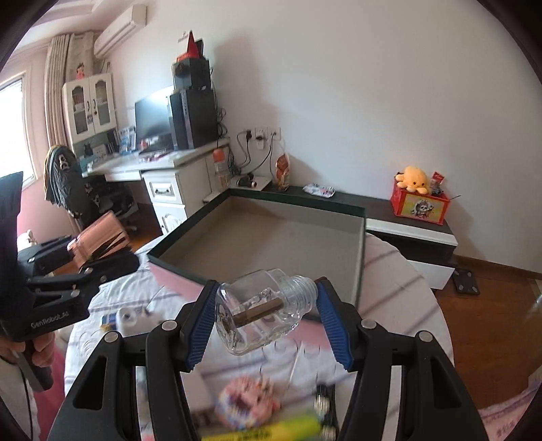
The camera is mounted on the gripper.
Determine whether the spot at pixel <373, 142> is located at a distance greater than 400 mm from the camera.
yes
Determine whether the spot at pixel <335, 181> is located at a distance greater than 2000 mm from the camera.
no
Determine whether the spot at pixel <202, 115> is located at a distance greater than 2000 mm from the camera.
no
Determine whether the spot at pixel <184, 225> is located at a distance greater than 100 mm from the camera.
yes
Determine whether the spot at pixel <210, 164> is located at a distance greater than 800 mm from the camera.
yes
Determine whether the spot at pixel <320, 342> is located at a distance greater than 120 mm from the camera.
yes
